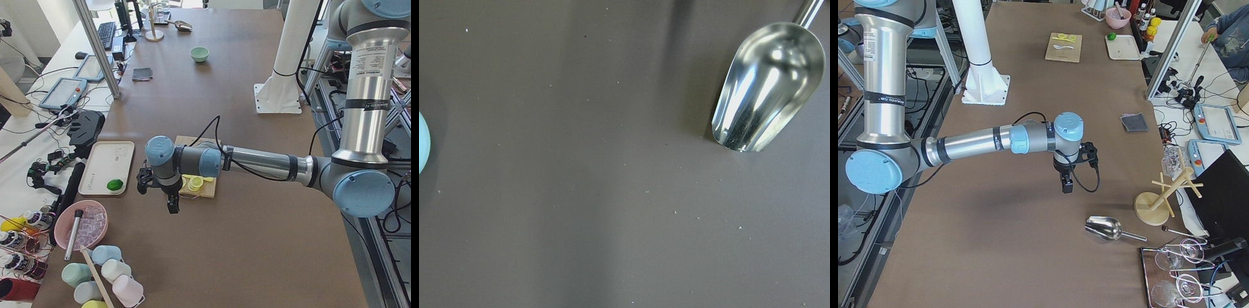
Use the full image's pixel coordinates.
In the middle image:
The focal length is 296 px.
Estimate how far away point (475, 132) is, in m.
0.373
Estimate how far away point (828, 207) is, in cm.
36.6
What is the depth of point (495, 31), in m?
0.374
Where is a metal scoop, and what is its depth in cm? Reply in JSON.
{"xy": [769, 86], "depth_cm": 34.6}
